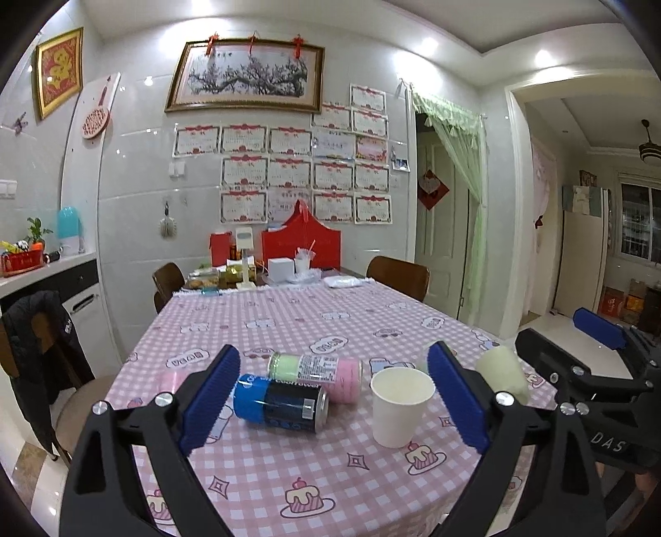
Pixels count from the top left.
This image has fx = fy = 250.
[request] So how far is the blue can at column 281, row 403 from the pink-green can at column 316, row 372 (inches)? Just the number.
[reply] 2.9
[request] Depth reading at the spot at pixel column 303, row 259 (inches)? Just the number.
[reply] 44.0
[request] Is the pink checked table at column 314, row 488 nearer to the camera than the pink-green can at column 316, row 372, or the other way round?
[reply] pink checked table
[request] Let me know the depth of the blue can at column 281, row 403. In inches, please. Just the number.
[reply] 10.6
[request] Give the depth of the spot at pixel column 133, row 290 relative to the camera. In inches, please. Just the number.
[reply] 46.5
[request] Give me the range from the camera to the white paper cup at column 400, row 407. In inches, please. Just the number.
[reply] 9.0
